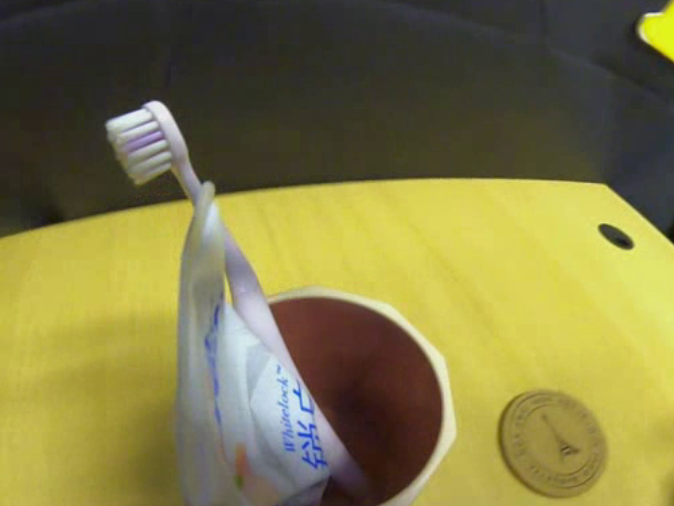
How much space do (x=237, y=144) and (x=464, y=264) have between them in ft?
0.768

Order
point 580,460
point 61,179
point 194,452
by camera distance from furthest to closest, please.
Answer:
point 61,179 → point 580,460 → point 194,452

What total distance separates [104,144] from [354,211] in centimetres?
24.4

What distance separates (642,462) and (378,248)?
0.307m

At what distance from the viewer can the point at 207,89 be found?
0.298 m

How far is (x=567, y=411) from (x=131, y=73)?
1.373 ft

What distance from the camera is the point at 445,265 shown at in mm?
382

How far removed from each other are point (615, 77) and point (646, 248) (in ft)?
0.885

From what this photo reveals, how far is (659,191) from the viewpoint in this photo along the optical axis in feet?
1.903

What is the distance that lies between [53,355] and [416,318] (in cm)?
27.5

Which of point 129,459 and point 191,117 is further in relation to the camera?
point 191,117

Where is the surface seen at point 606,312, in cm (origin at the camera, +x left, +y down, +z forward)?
(-26.7, 5.2, 36.5)

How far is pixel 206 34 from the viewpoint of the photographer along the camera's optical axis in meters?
0.257

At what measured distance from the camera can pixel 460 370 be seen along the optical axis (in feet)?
0.943

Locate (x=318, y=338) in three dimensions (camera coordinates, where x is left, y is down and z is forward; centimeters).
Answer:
(0.6, 3.2, 14.1)

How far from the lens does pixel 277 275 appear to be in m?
0.345

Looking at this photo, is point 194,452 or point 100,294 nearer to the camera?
point 194,452

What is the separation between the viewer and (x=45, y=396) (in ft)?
0.739

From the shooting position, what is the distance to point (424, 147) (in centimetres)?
41.7

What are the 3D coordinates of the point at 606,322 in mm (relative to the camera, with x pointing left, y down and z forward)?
(-260, 60, 354)

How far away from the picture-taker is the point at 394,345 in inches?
5.02

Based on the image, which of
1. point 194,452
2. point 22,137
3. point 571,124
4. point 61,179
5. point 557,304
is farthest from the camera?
point 571,124

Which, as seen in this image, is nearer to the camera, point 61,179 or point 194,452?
point 194,452
